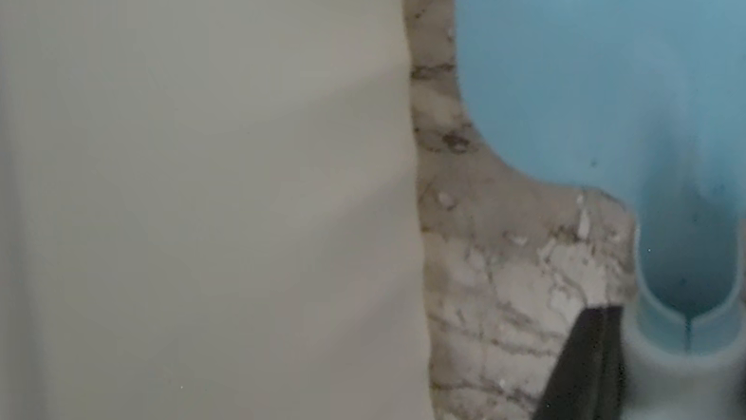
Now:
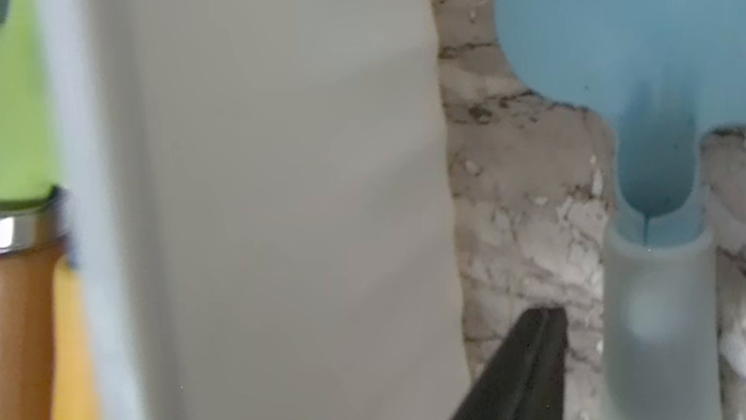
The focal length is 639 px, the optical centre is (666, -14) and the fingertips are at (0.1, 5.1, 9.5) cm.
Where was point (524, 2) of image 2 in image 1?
[502, 49]
